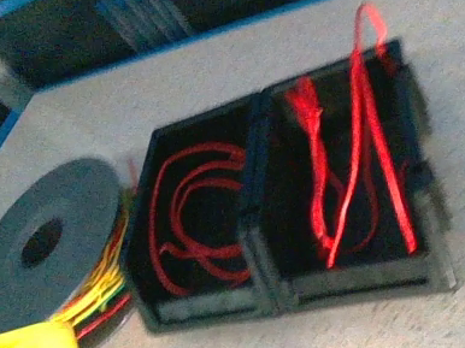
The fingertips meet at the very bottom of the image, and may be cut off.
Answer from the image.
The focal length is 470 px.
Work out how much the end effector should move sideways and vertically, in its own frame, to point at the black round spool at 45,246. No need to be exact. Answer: Move 24cm left and 20cm down.
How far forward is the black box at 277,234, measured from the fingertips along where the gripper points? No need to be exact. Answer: Estimated 21cm.
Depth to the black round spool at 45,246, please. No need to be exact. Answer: The black round spool at 45,246 sits about 47cm away.
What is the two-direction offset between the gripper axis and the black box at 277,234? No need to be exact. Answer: Shift 1cm left and 12cm down.
